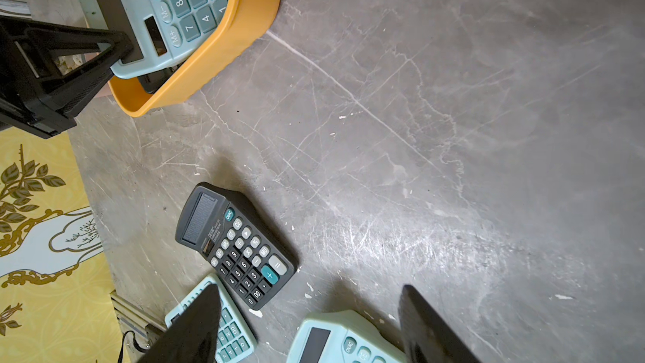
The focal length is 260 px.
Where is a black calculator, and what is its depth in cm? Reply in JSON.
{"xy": [221, 228], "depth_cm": 32.5}
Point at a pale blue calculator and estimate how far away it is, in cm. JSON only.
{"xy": [340, 349], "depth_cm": 25.4}
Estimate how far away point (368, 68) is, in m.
0.211
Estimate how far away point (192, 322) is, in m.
0.074
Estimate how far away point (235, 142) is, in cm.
31.8
